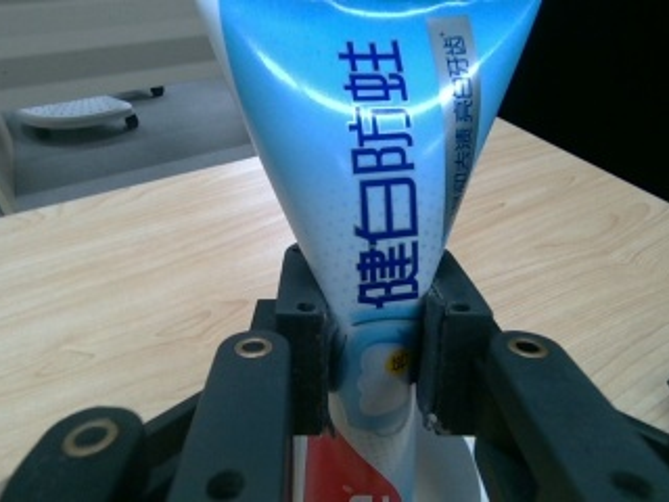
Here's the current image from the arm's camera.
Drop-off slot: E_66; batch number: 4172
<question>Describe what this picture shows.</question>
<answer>A dark two-jaw gripper pinches a blue and white toothpaste tube with Chinese lettering, above a light wooden table with a grey floor visible beyond it.</answer>
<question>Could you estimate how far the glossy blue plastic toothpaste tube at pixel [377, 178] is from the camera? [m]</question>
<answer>0.076 m</answer>
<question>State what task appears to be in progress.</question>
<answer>A gripper seems to be grasping a toothpaste tube, perhaps to pick it up or move it.</answer>
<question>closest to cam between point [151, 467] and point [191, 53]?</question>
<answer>point [151, 467]</answer>
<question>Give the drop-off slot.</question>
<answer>The drop-off slot is E_66.</answer>
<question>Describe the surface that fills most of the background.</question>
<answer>It is a light wood-grain tabletop.</answer>
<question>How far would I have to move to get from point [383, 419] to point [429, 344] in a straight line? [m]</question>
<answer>0.021 m</answer>
